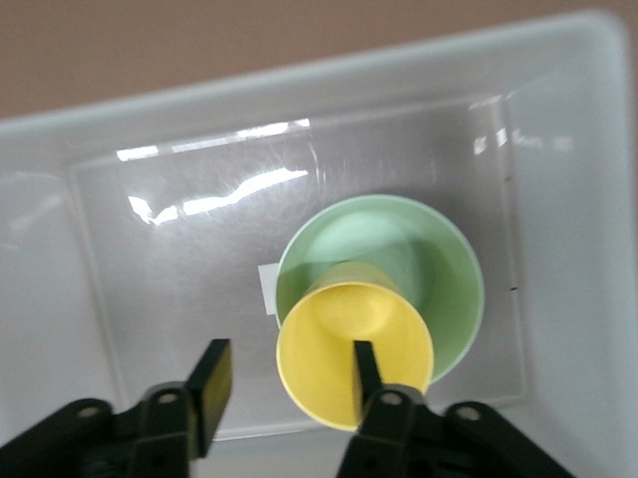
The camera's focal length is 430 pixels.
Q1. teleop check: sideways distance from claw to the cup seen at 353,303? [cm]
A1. 3 cm to the right.

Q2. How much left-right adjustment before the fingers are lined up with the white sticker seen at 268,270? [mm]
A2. From here, 23 mm to the left.

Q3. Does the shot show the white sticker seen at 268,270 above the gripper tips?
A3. Yes.

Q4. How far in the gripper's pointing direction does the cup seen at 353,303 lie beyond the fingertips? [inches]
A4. 5 in forward.

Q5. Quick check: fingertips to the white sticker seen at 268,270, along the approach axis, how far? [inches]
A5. Approximately 5 in.

